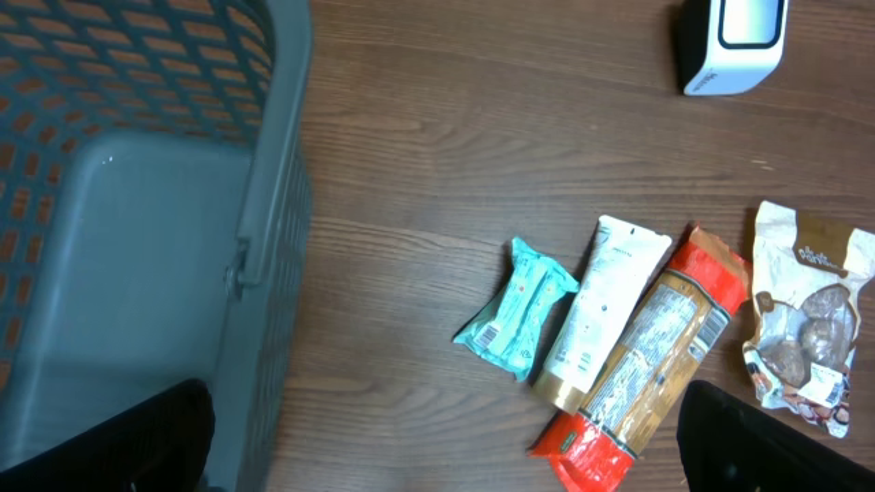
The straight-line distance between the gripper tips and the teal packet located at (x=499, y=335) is 35.3 cm.
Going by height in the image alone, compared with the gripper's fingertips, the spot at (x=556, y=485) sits lower.
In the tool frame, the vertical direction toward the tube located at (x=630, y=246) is down.
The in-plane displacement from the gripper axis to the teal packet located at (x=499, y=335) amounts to 5.9 cm right and 19.9 cm down.
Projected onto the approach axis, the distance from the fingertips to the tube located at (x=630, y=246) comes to 34.9 cm.
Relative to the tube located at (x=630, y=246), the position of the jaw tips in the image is lower.
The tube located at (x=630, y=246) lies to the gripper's right.
